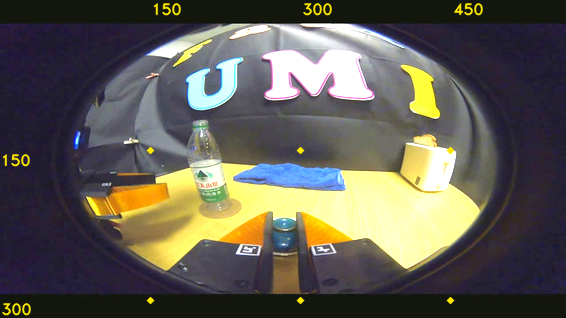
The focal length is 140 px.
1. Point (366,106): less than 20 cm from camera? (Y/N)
N
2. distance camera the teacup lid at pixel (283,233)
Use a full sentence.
The teacup lid at pixel (283,233) appears at a camera distance of 11.3 cm.
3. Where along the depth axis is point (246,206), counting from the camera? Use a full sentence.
The range from the camera to point (246,206) is 27.4 cm.
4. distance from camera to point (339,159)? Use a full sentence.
The depth of point (339,159) is 47.0 cm.
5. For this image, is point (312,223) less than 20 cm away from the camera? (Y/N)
Y
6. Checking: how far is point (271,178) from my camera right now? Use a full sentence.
Point (271,178) is at a depth of 40.2 cm.
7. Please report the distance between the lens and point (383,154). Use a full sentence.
Point (383,154) sits 40.4 cm from the camera.
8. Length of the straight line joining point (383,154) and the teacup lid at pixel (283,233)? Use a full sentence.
From point (383,154) to the teacup lid at pixel (283,233) it is 50.9 cm.
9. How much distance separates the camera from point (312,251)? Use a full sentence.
Point (312,251) is at a depth of 6.4 cm.
